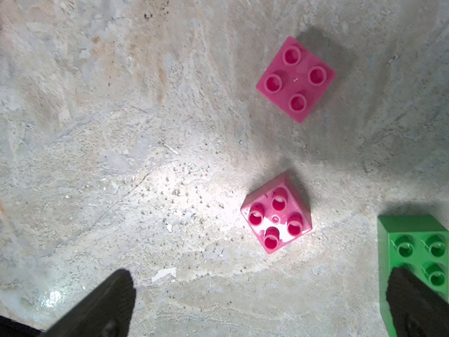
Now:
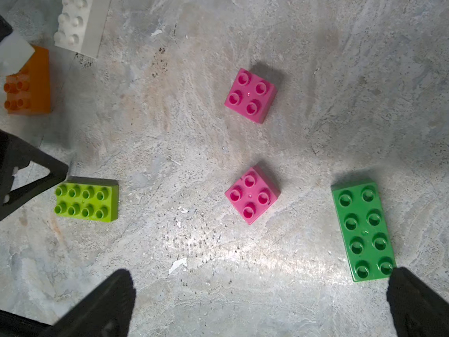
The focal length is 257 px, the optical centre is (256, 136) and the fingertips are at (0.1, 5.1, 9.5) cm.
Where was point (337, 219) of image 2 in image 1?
[377, 256]
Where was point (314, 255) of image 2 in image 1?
[339, 290]
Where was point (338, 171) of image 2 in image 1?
[392, 199]
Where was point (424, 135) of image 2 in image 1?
out of view
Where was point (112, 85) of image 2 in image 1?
[79, 20]
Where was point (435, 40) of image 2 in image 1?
out of view
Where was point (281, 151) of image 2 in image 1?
[321, 161]
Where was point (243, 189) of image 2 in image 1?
[268, 209]
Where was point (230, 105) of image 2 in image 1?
[265, 91]
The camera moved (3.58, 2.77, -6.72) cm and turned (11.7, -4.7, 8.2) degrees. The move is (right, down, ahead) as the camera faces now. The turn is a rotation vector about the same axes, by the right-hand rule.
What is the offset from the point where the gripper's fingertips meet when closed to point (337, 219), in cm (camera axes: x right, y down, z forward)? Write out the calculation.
Match in image 1: (377, 256)
Lens distortion: small
Without the rotation = (377, 256) rotated by (-11.7, 4.7, -8.2) degrees = (445, 311)
Disparity in x = 445 - 337 = 108 px
Pixels from centre = 445 - 256 = 189 px
Depth = (focal length * move right - pixels from centre * move ahead) / disparity = (257 * 3.58 - 189 * (-6.72)) / 108 = (920.06 - (-1270.08)) / 108 = 2190.14 / 108 = 20.3 cm
Right of the camera ~ 6.4 cm
Down from the camera ~ 6.1 cm
From the fingertips = (right, down, depth) - fingertips = (6.4, 6.1, 20.3) - (0.1, 5.1, 9.5) = (6.3, 1.0, 10.8) cm
If I closed now, would that point be between the fingertips? no
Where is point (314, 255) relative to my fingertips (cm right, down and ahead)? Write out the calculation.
Match in image 1: (339, 290)
Lens distortion: small
Without the rotation = (339, 290) rotated by (-11.7, 4.7, -8.2) degrees = (409, 362)
Disparity in y = 362 - 255 = 107 px
Pixels from centre = 362 - 136 = 226 px
Depth = (focal length * move down - pixels from centre * move ahead) / disparity = (257 * 2.77 - 226 * (-6.72)) / 107 = (711.89 - (-1518.72)) / 107 = 2230.61 / 107 = 20.8 cm
Right of the camera ~ 4.7 cm
Down from the camera ~ 9.0 cm
From the fingertips = (right, down, depth) - fingertips = (4.7, 9.0, 20.8) - (0.1, 5.1, 9.5) = (4.6, 3.9, 11.3) cm
If I closed now, would that point be between the fingertips? no
